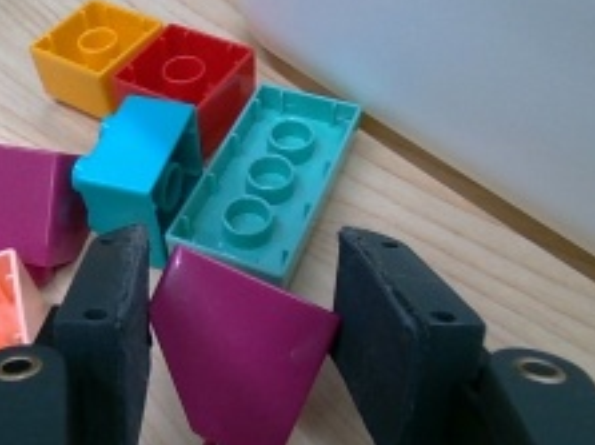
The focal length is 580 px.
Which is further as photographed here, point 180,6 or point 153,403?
point 180,6

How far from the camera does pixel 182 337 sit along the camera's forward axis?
0.303 feet

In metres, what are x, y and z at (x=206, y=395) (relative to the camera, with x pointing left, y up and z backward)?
(0.015, -0.028, -0.092)

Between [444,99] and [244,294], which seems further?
[444,99]

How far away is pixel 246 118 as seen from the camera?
0.173m

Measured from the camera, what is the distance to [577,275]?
15.7 cm

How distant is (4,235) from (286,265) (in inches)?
2.82

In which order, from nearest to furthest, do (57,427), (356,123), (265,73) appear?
1. (57,427)
2. (356,123)
3. (265,73)

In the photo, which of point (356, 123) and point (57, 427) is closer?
point (57, 427)

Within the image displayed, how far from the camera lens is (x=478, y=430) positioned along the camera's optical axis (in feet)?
0.244

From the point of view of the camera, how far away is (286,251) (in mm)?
145

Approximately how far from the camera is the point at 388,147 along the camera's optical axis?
18.3 cm

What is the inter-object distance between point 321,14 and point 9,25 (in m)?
0.136

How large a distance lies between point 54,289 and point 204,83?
0.074m

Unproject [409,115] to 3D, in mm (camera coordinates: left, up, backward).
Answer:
(-29, 28, -164)

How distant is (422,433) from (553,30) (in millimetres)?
84

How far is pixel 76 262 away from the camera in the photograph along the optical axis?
0.152m

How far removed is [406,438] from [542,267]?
0.304 feet

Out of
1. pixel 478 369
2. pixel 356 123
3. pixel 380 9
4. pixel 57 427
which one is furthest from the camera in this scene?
pixel 356 123

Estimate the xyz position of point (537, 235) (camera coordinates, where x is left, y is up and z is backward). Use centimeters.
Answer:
(-6.1, -0.4, -16.4)

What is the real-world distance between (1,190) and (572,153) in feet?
0.430

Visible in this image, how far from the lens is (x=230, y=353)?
93mm

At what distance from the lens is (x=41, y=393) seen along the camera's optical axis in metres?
0.060
